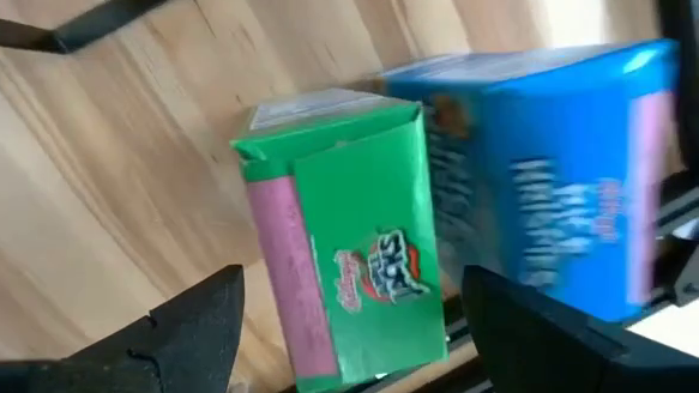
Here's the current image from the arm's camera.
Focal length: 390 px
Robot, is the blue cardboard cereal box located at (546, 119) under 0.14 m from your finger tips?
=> yes
